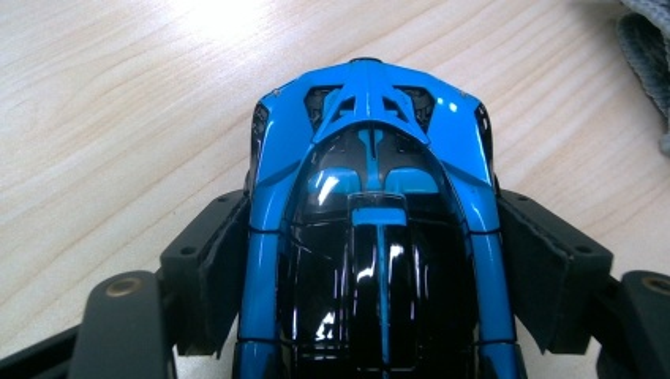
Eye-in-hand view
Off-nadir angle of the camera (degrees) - 22 deg
